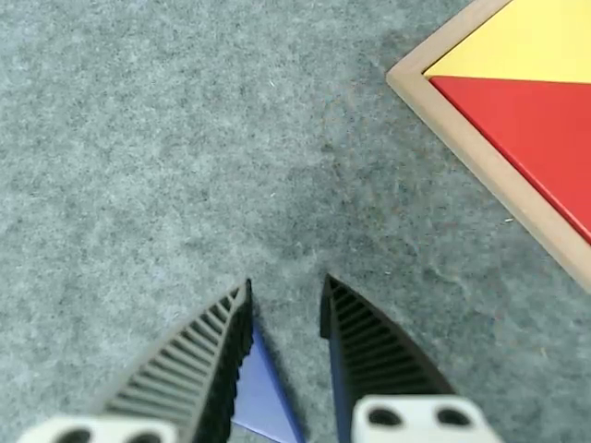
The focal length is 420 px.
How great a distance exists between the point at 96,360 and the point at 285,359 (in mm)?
83

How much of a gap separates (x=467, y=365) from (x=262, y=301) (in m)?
0.088

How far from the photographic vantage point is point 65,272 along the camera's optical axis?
0.191 m

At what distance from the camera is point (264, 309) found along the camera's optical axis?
0.181 m

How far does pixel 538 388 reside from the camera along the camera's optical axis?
0.552ft

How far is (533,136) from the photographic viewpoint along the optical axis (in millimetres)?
175

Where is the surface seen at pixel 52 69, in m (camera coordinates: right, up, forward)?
(-0.118, 0.075, 0.213)

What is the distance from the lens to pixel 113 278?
0.189 metres

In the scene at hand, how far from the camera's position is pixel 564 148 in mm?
173

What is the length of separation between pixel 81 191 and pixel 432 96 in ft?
0.544

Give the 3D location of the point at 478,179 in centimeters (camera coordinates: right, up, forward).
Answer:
(8.3, 1.7, 18.2)

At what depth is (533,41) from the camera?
0.184 meters

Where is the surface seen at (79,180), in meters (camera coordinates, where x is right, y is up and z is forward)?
(-0.098, 0.018, 0.199)

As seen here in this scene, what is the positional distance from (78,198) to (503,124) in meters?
0.192

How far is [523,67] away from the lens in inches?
7.18

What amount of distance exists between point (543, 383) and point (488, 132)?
104mm

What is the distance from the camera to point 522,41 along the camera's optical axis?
0.184m

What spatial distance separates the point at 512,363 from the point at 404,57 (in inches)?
5.40
